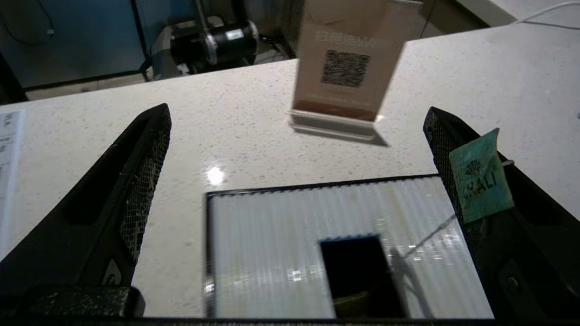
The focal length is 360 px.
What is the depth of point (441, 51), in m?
0.53
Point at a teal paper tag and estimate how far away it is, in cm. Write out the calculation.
Location: (484, 195)
Edges: (473, 140), (489, 214)
Span in the image = sqrt((489 - 473)^2 + (214 - 140)^2) = 76 px
Real span ≈ 2.0 cm
Depth = focal length * real span / span in the image = 360 * 2.0 / 76 = 9.5 cm
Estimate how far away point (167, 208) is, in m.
0.34
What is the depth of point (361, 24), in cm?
33.2
